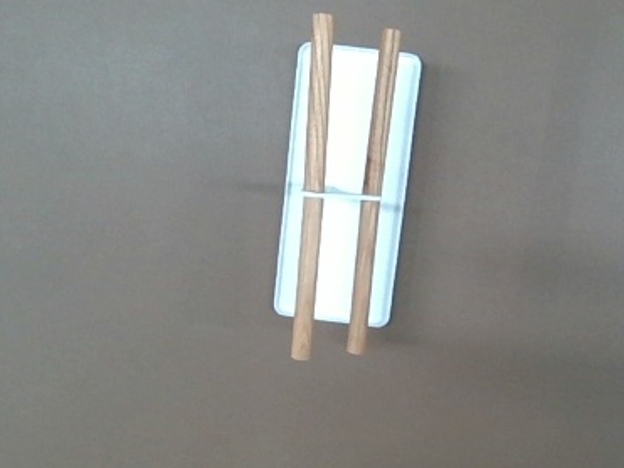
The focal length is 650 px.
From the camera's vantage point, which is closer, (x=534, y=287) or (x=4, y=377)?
(x=534, y=287)

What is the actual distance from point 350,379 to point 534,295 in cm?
18.5

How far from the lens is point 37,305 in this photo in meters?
0.624

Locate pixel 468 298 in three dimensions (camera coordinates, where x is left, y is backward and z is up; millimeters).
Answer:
(-142, -579, -59)

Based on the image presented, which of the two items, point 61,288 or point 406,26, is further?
point 61,288

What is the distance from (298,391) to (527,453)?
0.224 metres

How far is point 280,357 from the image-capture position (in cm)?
60.5

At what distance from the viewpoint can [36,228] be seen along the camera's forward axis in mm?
617

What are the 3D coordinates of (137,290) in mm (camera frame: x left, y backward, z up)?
(159, -613, -53)

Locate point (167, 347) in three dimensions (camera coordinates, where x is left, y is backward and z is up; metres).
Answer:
(0.134, -0.616, -0.106)

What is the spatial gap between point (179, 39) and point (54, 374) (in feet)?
1.082

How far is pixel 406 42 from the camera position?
564 millimetres

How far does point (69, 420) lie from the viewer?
633 mm

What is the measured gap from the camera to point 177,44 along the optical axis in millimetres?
586

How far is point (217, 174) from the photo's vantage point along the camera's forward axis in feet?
1.947

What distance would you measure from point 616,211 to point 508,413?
208 millimetres

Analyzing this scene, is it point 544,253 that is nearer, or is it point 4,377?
point 544,253

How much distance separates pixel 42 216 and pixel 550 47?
474 mm

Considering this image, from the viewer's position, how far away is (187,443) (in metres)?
0.623

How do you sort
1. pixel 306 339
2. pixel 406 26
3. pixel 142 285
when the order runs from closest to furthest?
1. pixel 306 339
2. pixel 406 26
3. pixel 142 285

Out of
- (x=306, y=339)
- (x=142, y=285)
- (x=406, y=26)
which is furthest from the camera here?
(x=142, y=285)

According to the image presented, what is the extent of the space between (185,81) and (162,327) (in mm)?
222

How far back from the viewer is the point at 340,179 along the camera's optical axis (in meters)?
0.549
